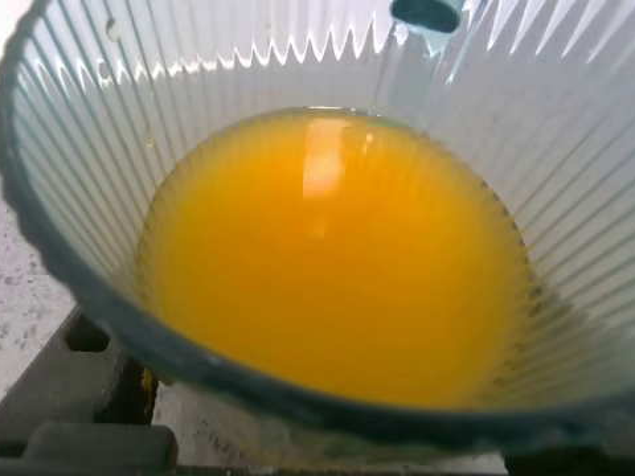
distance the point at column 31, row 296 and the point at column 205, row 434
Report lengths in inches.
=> Approx. 3.4 inches
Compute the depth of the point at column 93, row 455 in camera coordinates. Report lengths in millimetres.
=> Approx. 57 millimetres
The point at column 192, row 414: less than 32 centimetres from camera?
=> Yes
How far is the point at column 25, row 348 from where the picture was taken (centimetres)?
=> Approx. 14.4 centimetres
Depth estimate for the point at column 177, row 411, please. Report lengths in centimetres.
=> Approx. 13.9 centimetres
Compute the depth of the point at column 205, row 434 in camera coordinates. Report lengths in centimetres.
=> Approx. 13.7 centimetres
